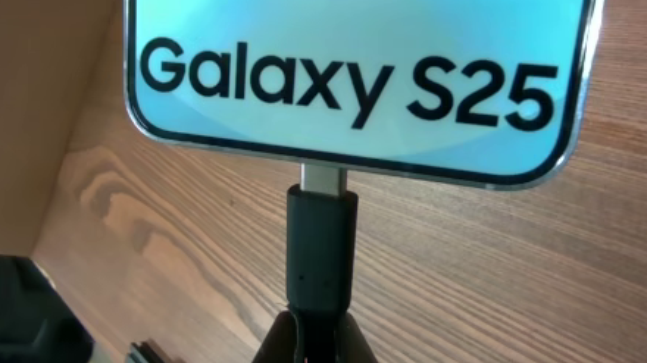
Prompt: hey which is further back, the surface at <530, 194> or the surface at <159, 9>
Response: My answer is the surface at <530, 194>.

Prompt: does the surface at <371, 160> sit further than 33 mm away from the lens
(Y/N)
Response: Y

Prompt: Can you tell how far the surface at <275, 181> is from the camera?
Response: Its depth is about 481 mm.

